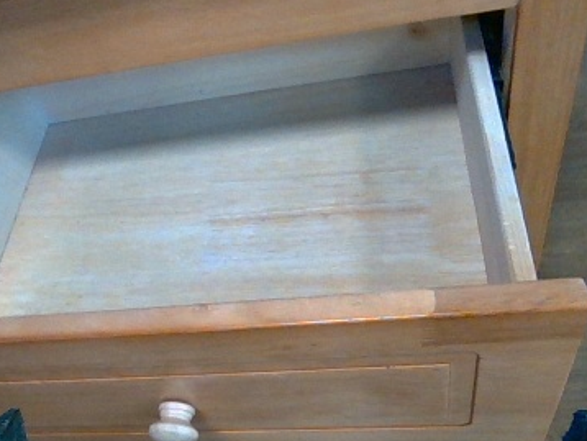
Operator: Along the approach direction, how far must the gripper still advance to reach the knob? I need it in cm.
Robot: Approx. 16.8 cm.
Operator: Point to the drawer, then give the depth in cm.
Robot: (197, 323), 27.5 cm
